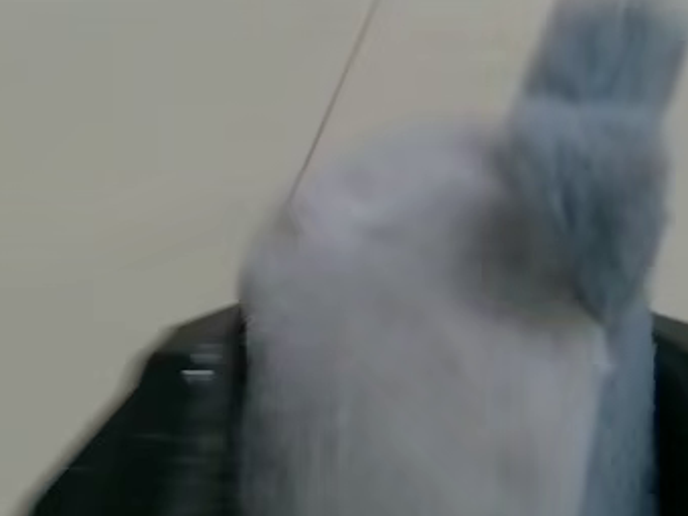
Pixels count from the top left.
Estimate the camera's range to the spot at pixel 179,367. I'd say 0.078 meters.
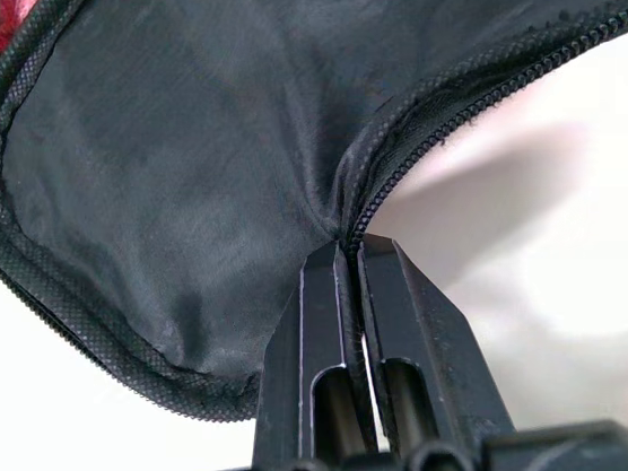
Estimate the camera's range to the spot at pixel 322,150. I'd say 0.105 meters.
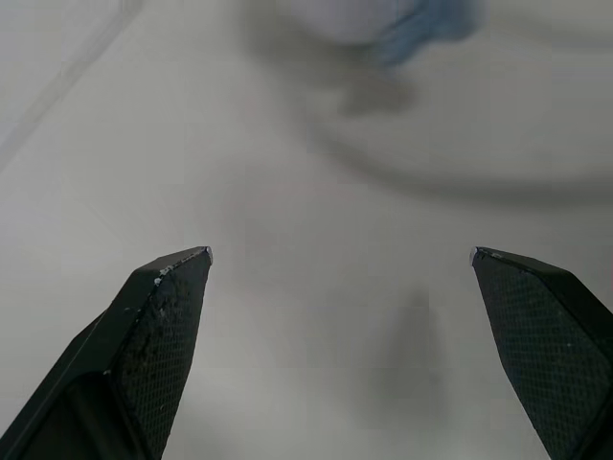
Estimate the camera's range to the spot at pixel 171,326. I'd say 0.074 meters.
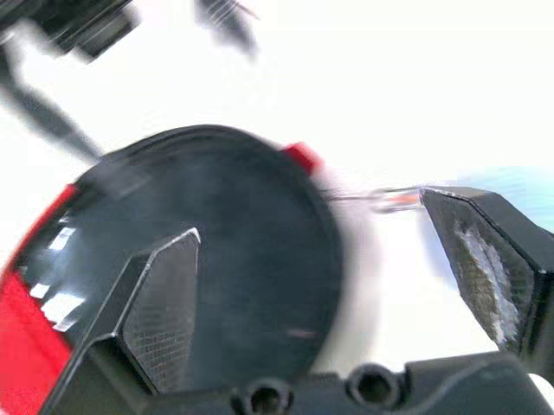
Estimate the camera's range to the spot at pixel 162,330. I'd say 0.075 meters.
